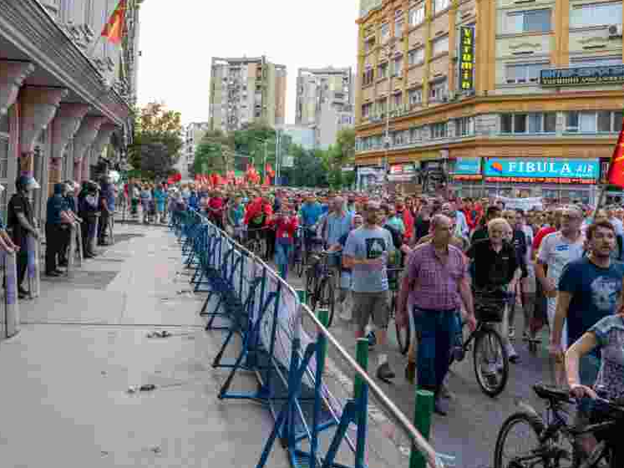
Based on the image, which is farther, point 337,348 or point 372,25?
point 372,25

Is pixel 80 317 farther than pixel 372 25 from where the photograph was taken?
No

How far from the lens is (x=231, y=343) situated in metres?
8.37

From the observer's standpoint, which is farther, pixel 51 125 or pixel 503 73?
pixel 503 73

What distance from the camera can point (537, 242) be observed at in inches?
442

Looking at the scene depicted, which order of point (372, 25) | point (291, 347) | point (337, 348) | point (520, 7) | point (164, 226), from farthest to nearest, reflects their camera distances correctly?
point (372, 25) → point (520, 7) → point (164, 226) → point (291, 347) → point (337, 348)

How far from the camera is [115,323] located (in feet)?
29.0

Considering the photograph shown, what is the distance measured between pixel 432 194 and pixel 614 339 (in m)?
39.7

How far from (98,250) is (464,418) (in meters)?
14.1

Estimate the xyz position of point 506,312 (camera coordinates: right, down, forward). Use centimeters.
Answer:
(269, 108, 938)

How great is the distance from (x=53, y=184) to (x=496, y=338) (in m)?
16.2

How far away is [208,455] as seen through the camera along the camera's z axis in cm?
466

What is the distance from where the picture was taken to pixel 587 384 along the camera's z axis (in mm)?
4992

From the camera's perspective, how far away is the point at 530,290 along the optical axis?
9625mm

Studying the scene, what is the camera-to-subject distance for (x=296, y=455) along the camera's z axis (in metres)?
4.31

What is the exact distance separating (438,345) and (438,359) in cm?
13

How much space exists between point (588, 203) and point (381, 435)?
37869 millimetres

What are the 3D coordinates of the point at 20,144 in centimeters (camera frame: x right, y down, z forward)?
(-685, -209, 1547)

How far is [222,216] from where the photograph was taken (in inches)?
797

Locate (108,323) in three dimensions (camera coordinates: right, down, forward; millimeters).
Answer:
(-2709, 1194, 8819)

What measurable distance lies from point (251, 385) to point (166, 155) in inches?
1533

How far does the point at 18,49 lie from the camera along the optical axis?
10.9 meters

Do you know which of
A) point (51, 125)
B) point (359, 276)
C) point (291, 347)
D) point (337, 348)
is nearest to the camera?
point (337, 348)
